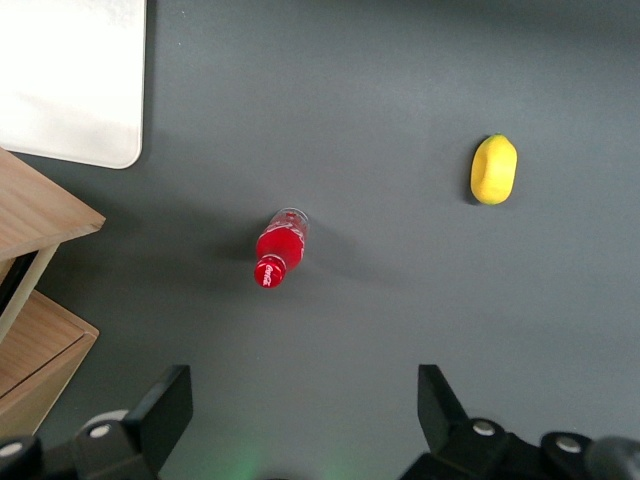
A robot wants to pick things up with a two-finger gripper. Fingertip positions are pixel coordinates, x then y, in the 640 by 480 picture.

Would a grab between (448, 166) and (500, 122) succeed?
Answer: No

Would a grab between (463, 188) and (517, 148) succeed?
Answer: Yes

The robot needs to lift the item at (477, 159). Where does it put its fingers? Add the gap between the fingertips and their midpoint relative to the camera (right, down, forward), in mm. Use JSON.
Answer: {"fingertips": [[463, 170], [517, 173]], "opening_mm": 68, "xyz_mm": [211, -87, 488]}

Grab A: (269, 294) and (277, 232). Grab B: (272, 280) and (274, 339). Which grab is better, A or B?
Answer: A

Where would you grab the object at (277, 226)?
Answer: [[246, 239], [302, 284]]

